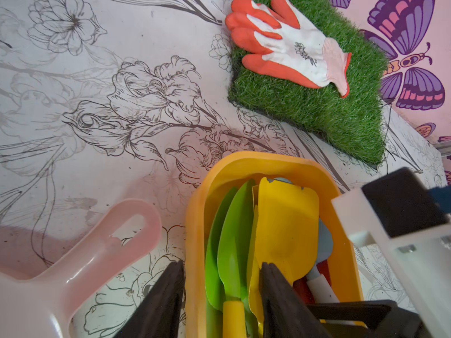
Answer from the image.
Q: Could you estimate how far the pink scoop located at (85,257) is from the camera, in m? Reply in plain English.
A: The depth is 0.117 m.
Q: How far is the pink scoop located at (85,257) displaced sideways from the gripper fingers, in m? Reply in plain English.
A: Close to 0.086 m to the left.
